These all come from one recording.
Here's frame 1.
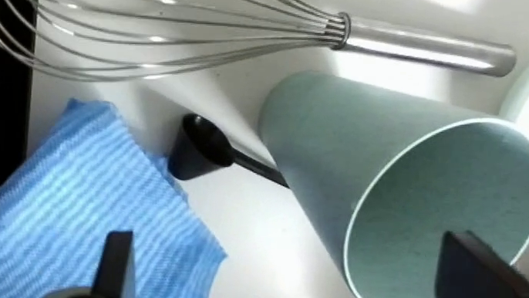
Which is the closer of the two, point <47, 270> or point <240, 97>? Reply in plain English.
Between point <47, 270> and point <240, 97>, the one that comes first in depth is point <47, 270>.
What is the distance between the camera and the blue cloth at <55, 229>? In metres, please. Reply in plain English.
The camera is separated from the blue cloth at <55, 229> by 0.258 meters.
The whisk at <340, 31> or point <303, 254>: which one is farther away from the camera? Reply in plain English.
Ranking the whisk at <340, 31> and point <303, 254> by depth, the farther comes out as point <303, 254>.
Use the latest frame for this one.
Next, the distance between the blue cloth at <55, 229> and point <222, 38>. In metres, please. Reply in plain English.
Measured point to point, the blue cloth at <55, 229> and point <222, 38> are 0.128 meters apart.
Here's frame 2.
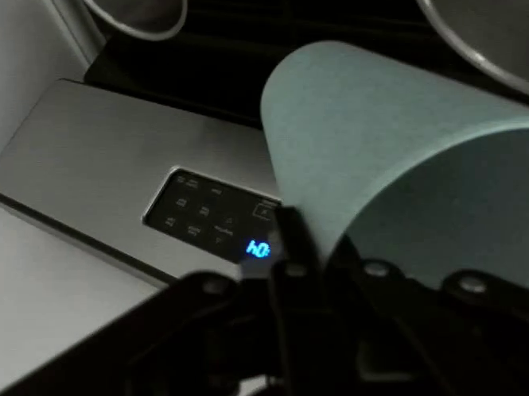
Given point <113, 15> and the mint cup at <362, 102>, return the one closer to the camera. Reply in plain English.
In the comparison between point <113, 15> and the mint cup at <362, 102>, the closer to the camera is the mint cup at <362, 102>.
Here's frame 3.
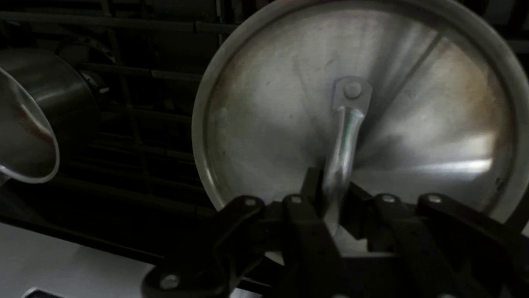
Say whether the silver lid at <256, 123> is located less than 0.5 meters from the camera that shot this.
yes
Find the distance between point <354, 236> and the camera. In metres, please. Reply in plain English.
From the look of it, point <354, 236> is 0.129 meters from the camera.
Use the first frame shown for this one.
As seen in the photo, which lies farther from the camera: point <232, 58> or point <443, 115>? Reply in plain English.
Between point <232, 58> and point <443, 115>, the greater distance from the camera belongs to point <232, 58>.
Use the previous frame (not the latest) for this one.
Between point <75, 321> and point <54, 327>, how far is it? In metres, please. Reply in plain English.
As the crow flies, point <54, 327> to point <75, 321> is 0.028 meters.
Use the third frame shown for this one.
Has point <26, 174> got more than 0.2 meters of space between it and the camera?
yes
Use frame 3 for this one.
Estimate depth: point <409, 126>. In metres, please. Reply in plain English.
From the look of it, point <409, 126> is 0.166 meters from the camera.
